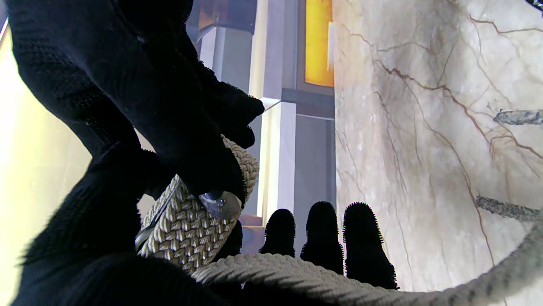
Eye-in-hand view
Q1. How far from the spot at (471, 167) is the coil near (191, 225)? In cm, please.
A1. 19.1cm

Q2. How far from the spot at (340, 19) is the spot at (95, 126)? In cm, please.
A2. 51.1cm

Q3. How far from the spot at (85, 90) is the spot at (342, 84)? In cm, please.
A3. 44.0cm

Q4. How far from the spot at (446, 286) is the spot at (481, 74)? In cm, please.
A4. 16.0cm

